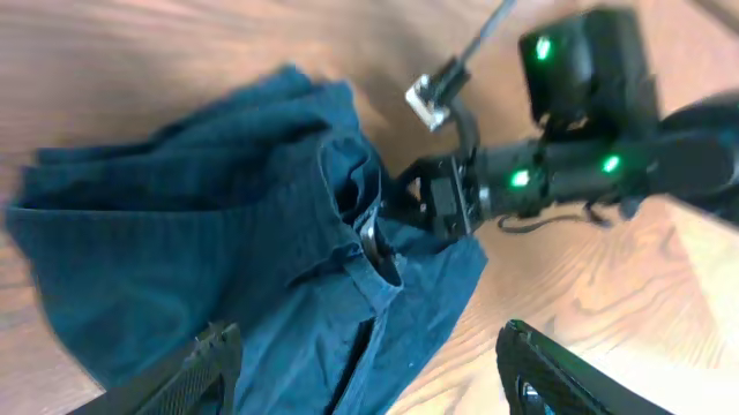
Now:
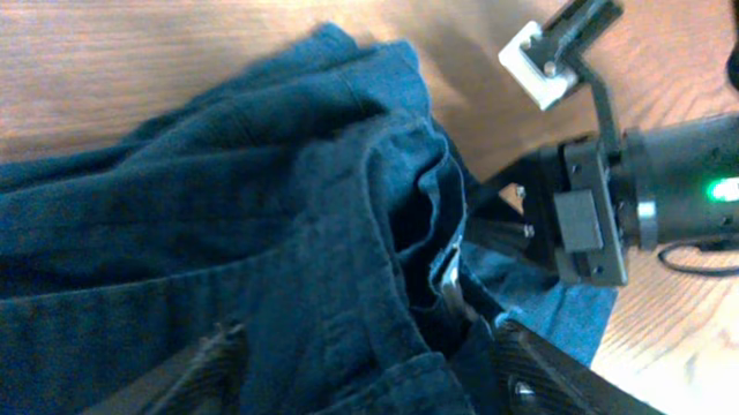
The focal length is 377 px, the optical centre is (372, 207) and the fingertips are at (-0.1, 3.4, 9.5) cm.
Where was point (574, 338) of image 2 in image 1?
[455, 287]
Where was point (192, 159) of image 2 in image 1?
[203, 150]
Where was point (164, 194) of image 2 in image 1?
[184, 170]
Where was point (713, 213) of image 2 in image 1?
[517, 194]
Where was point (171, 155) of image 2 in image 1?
[188, 147]
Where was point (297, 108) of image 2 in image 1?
[272, 123]
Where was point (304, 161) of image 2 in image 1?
[276, 155]
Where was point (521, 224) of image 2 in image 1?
[414, 204]
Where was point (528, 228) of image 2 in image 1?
[422, 207]
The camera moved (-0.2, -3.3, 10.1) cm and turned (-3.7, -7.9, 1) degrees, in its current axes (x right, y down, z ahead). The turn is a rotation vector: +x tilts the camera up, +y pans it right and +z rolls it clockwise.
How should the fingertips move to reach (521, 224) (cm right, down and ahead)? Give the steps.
In image 1: (414, 204)
Lens distortion: small
Corrected for the turn = (414, 204) rotated by (3.7, 7.9, -1) degrees = (468, 178)
Disparity in x = 468 − 521 = -53 px
Pixels from centre = 468 − 372 = 96 px
Depth = (focal length × move right − pixels from centre × move ahead) / disparity = (377 × (-0.2) − 96 × 10.1) / (-53) = (-75.4 − 969.6) / (-53) = -1045 / (-53) = 19.7 cm
Right of the camera = (x − centre x) × depth / focal length = (521 − 372) × 19.7 / 377 = 7.8 cm
Down from the camera = (y − centre y) × depth / focal length = (224 − 207) × 19.7 / 377 = 0.9 cm
From the fingertips = (right, down, depth) − fingertips = (7.8, 0.9, 19.7) − (-0.1, 3.4, 9.5) = (7.9, -2.5, 10.2) cm
Would the fingertips close on that exact spot? no
